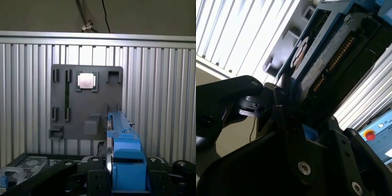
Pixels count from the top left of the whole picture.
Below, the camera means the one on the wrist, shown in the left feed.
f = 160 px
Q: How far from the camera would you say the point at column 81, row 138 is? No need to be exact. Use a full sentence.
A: The point at column 81, row 138 is at a depth of 47 centimeters.
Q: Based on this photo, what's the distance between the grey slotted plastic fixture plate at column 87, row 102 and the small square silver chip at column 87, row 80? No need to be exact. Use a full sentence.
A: A string stretched from the grey slotted plastic fixture plate at column 87, row 102 to the small square silver chip at column 87, row 80 would measure 6 centimeters.
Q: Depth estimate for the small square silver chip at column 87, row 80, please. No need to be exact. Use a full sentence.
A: The distance from the camera to the small square silver chip at column 87, row 80 is 45 centimeters.
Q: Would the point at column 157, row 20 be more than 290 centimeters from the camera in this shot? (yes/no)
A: No
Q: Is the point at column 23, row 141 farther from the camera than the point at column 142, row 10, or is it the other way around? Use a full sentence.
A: Of the point at column 23, row 141 and the point at column 142, row 10, the one with the larger depth is the point at column 142, row 10.
